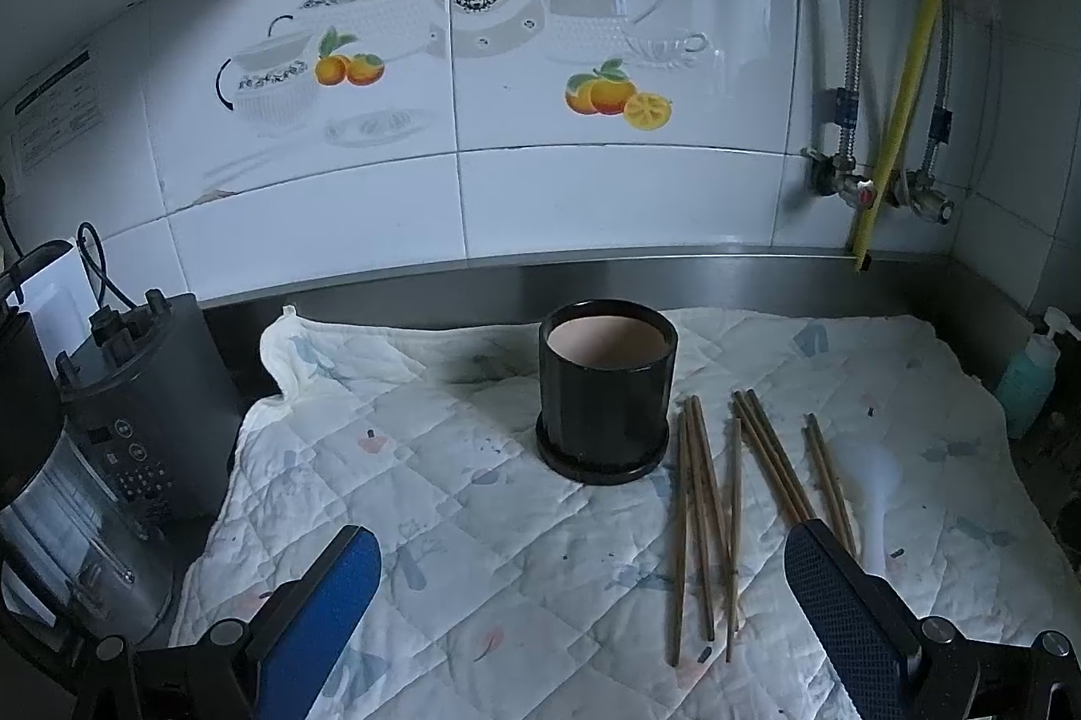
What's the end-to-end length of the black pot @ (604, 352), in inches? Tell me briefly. The physical length of the black pot @ (604, 352) comes to roughly 6.0 inches.
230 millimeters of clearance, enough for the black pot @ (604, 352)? yes
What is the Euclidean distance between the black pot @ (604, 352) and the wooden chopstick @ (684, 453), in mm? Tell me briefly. Measured point to point, the black pot @ (604, 352) and the wooden chopstick @ (684, 453) are 110 millimeters apart.
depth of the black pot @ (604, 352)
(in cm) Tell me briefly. The black pot @ (604, 352) appears at a camera distance of 41.3 centimeters.
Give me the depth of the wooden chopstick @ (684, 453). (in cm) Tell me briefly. The wooden chopstick @ (684, 453) lies at roughly 41.8 centimeters from the camera.
